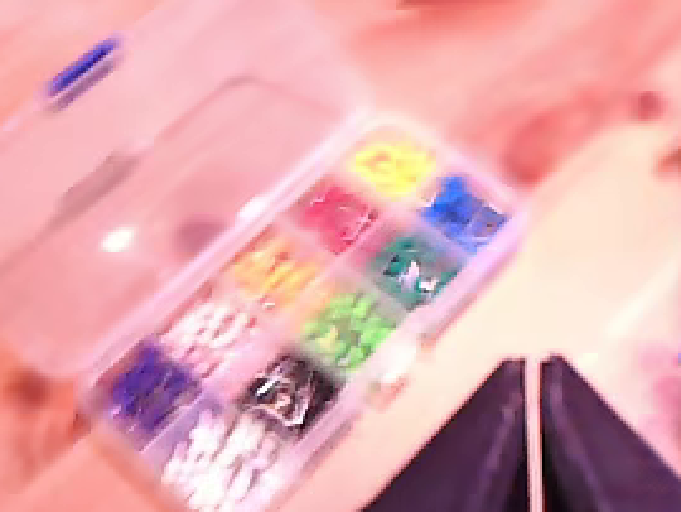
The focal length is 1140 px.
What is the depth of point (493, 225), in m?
0.347
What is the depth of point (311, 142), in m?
0.381
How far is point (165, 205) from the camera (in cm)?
36.9
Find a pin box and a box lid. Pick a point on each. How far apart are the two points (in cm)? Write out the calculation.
Pin box: pixel (200, 233), depth ≈ 36.2 cm
Box lid: pixel (155, 145), depth ≈ 38.4 cm
Difference across the image ≈ 3.5 cm
Depth difference = 38.4 - 36.2 = 2.2 cm
Distance = √(difference across the image² + depth difference²) = √(3.5² + 2.2²) = 4.1 cm
